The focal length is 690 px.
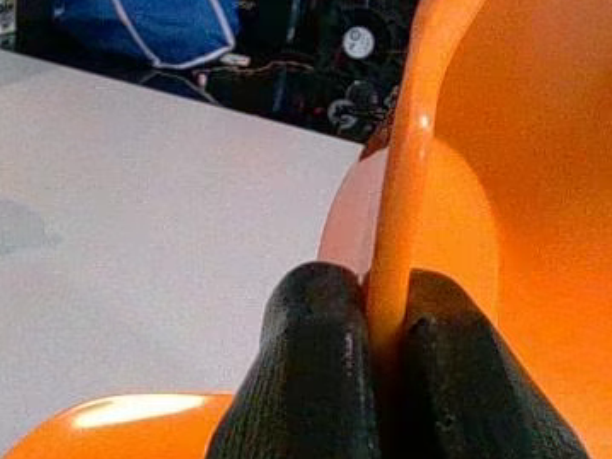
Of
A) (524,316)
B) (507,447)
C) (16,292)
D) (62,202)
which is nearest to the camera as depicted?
(507,447)

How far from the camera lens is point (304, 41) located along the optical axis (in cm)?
110.2

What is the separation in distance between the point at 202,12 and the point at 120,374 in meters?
0.647

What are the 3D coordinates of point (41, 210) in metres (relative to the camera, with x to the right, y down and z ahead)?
(-0.175, -0.012, 0.461)

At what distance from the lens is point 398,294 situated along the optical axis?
0.259ft

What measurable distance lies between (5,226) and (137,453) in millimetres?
224

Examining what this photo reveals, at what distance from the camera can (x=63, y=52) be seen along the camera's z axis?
2.933ft

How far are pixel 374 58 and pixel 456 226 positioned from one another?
884 millimetres

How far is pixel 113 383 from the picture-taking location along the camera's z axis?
32.3cm

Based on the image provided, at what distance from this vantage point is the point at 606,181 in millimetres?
189

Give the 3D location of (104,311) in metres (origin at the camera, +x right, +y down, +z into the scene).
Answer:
(-0.108, 0.044, 0.373)

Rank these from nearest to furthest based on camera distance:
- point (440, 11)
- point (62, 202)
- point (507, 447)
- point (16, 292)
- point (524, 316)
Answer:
point (507, 447) → point (440, 11) → point (524, 316) → point (16, 292) → point (62, 202)

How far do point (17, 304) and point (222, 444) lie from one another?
0.332 metres

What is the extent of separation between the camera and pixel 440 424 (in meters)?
0.065

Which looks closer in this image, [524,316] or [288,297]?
[288,297]

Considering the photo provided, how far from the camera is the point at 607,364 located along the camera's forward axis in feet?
0.647

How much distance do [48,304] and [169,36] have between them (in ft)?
1.885

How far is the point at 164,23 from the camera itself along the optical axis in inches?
34.18

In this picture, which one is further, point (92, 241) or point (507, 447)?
point (92, 241)

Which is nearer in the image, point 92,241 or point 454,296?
point 454,296

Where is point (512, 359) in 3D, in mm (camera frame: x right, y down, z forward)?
(22, 14, 73)

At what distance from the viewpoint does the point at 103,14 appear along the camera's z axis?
0.861 meters
